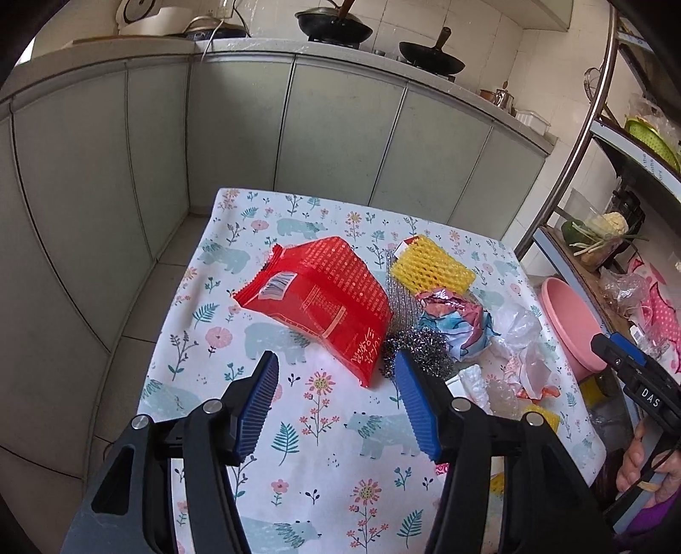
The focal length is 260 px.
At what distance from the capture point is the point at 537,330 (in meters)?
0.226

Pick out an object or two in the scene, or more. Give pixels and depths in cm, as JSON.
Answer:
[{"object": "red foil snack bag", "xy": [323, 302], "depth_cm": 18.6}]

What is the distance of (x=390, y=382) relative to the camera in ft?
0.696

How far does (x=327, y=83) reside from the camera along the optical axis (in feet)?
2.245

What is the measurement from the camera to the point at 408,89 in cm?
70.2

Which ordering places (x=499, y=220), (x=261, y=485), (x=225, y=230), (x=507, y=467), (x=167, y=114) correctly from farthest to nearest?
(x=499, y=220), (x=167, y=114), (x=225, y=230), (x=261, y=485), (x=507, y=467)

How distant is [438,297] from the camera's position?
0.232 metres

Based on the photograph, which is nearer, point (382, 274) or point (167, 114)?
point (382, 274)

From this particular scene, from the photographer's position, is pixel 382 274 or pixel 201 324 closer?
pixel 201 324

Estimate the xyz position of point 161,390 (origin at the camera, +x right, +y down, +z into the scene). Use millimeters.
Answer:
(-132, 74, 152)

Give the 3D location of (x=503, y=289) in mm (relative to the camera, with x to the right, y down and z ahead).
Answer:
(259, -1, 355)

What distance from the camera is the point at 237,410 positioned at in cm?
7.4

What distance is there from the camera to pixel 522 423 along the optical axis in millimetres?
61

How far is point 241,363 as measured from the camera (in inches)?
7.59

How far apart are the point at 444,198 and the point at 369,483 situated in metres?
1.140

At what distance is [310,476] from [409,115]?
1.028 meters

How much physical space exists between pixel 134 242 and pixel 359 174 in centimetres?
84.2

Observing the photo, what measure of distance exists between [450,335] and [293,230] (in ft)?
0.733
